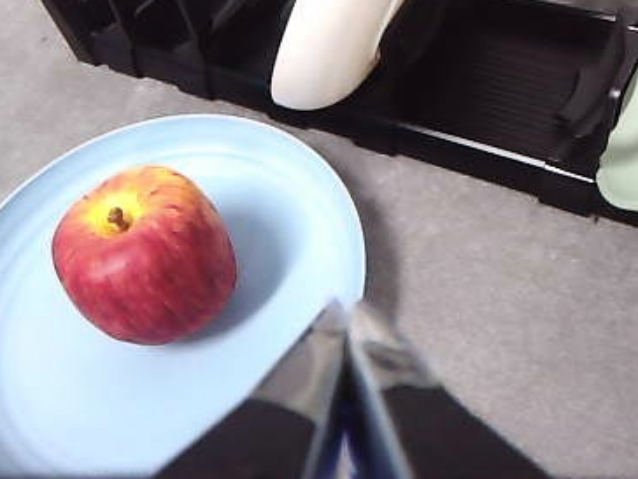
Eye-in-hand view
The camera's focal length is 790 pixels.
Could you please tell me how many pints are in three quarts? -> There are six pints in three quarts.
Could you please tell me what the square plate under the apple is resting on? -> The plate is round, actually; it's on a grey surface.
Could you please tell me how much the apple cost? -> Sorry, the photo can't show that.
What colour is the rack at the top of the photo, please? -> Black.
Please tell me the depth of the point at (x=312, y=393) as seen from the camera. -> 10.0 cm
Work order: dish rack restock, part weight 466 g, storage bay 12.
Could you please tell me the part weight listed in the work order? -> The part weight listed is 466 g.
